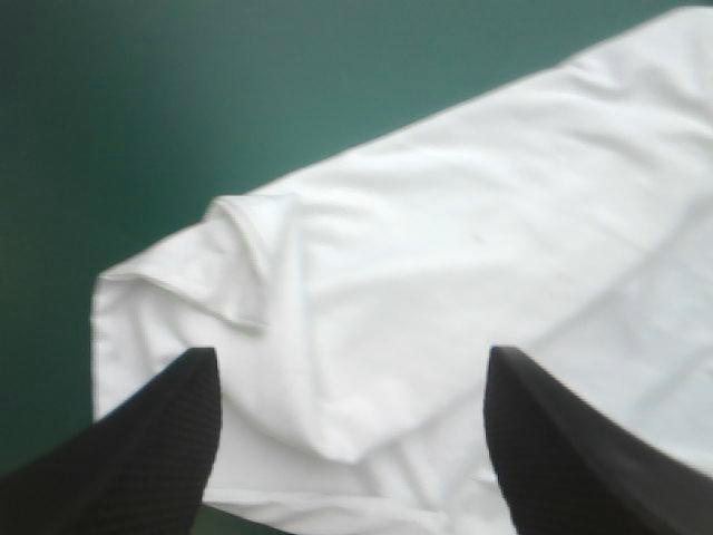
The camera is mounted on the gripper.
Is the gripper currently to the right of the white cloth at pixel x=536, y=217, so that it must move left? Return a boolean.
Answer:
false
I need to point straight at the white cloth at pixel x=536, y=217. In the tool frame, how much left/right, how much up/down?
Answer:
108 mm to the right and 30 mm down
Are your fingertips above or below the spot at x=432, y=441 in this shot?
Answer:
above
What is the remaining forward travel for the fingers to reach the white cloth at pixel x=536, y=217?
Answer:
204 mm
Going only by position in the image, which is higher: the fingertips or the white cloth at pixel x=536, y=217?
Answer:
the white cloth at pixel x=536, y=217
